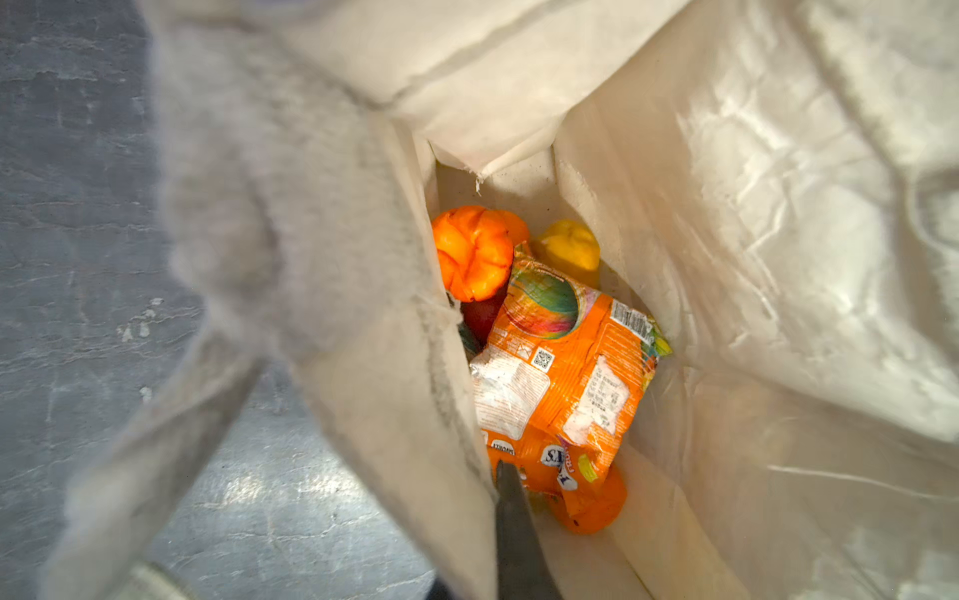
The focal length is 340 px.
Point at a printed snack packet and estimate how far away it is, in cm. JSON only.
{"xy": [564, 367], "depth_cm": 21.8}
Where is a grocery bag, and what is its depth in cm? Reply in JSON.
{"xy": [740, 134], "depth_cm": 8.0}
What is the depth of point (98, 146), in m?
0.25
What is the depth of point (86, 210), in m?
0.24
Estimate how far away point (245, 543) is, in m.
0.29
